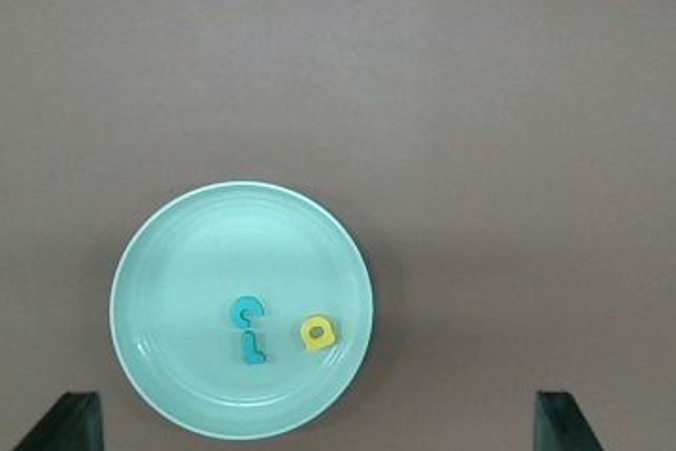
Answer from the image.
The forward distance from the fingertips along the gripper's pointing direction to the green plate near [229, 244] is 41 centimetres.
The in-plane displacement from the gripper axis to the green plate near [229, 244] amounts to 10 centimetres to the left and 6 centimetres down.
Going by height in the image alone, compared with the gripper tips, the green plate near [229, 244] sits higher.
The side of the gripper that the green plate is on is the left.
